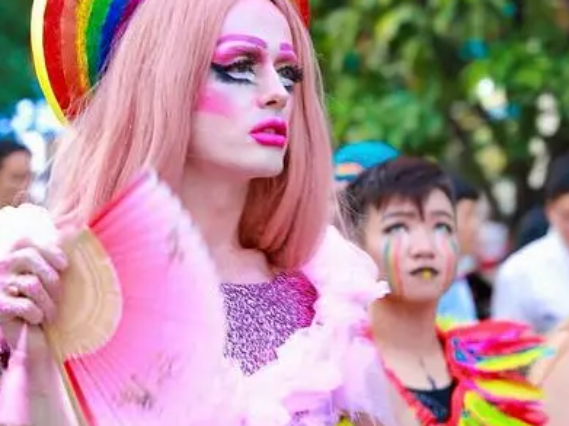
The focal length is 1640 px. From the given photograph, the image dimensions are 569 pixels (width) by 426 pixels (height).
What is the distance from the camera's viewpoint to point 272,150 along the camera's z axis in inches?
102

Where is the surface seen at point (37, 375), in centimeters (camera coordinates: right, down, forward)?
(-32, 21, 211)

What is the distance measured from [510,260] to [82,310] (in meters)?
5.85

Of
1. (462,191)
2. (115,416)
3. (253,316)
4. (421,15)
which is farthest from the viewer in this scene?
(421,15)

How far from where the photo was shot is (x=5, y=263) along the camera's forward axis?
6.85ft

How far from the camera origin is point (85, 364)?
215 cm

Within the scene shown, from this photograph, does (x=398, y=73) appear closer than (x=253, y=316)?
No

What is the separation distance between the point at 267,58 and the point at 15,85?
14677 mm

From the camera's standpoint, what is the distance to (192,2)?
254 cm

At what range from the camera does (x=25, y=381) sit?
2099 millimetres

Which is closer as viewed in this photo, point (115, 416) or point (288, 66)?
point (115, 416)

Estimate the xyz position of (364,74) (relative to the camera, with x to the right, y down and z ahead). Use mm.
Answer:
(498, -861, 10231)

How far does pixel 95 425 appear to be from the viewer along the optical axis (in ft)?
7.15

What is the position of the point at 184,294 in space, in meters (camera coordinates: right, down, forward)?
(-0.13, 0.11, 2.19)

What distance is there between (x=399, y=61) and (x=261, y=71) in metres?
7.38

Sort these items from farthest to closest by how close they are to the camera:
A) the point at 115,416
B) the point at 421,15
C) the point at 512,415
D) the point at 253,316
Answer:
the point at 421,15, the point at 512,415, the point at 253,316, the point at 115,416

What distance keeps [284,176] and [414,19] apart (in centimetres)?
665

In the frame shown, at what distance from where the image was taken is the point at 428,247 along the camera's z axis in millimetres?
4204

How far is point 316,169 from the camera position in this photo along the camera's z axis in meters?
2.80

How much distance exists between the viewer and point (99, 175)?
2.48m

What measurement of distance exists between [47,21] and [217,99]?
297mm

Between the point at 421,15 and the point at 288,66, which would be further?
the point at 421,15

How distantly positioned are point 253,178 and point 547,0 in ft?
23.3
